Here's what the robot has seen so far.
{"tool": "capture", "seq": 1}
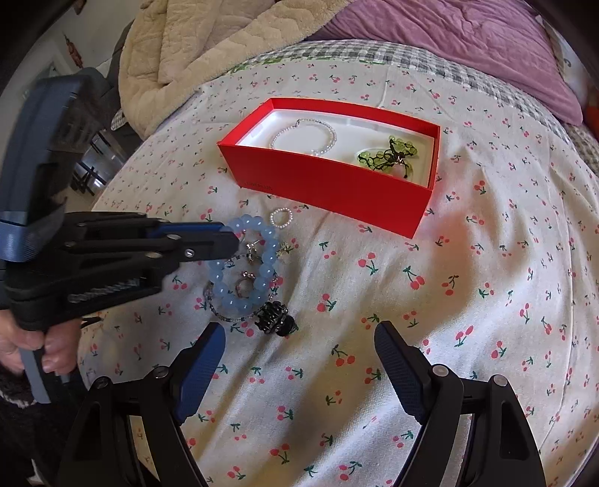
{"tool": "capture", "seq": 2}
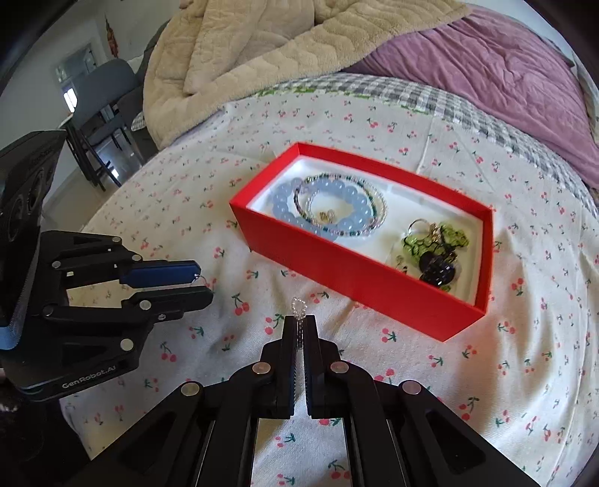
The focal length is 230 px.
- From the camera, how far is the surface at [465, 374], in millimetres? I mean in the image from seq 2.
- Its depth is about 116mm.
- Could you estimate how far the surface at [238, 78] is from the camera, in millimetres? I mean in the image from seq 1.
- Estimated at 348mm.
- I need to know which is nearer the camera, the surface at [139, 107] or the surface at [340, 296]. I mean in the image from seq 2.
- Closer: the surface at [340, 296]
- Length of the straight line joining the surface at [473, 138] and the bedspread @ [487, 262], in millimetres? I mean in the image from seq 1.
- Around 173mm.
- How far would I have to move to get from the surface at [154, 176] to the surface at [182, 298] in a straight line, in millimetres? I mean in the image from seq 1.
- Roughly 235mm.
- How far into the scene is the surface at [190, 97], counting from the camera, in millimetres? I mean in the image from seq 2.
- About 453mm from the camera.
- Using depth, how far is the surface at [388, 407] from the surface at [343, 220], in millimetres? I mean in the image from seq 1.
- Best guess: 143mm.
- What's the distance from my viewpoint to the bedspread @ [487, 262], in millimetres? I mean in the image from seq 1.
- 130mm.
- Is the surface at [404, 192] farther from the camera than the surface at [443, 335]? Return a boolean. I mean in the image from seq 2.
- true
